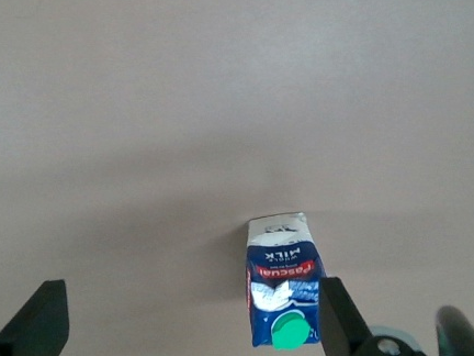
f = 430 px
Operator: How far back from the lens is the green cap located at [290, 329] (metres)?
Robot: Roughly 0.380 metres from the viewpoint.
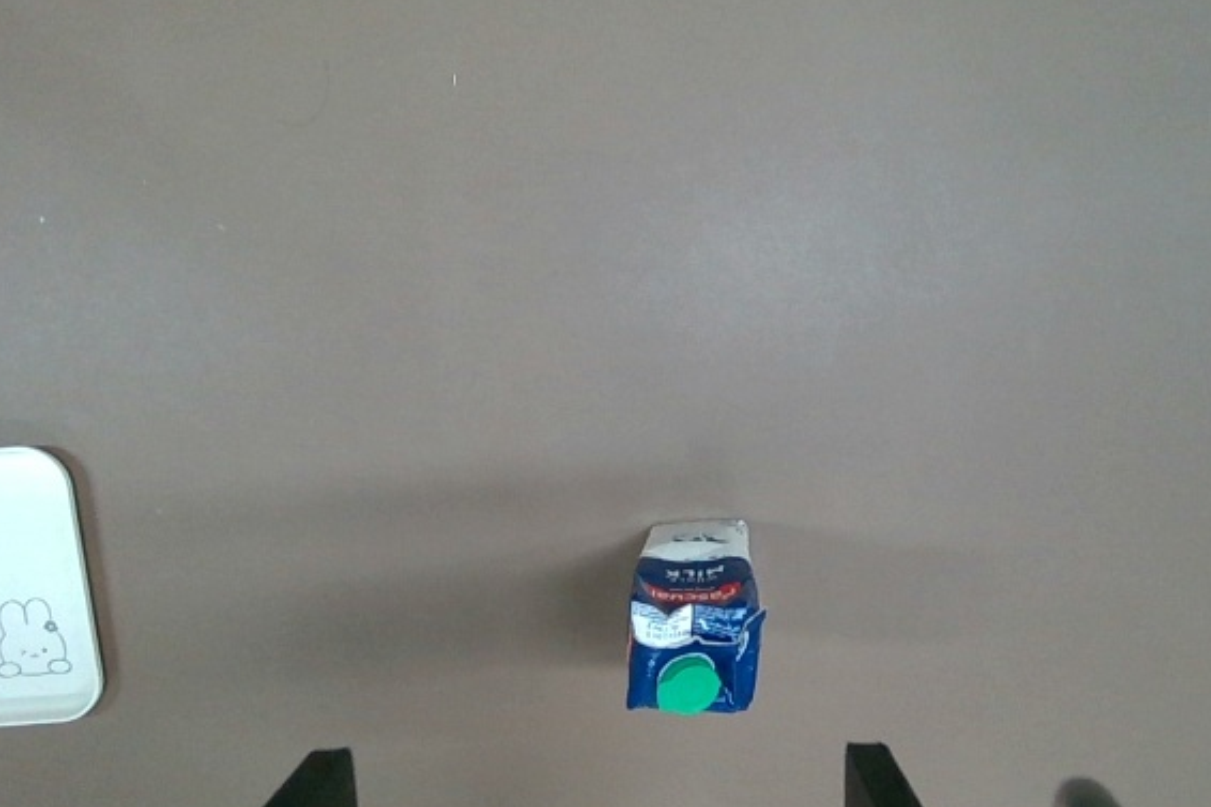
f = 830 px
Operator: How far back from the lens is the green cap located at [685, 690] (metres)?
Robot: Roughly 0.451 metres from the viewpoint.
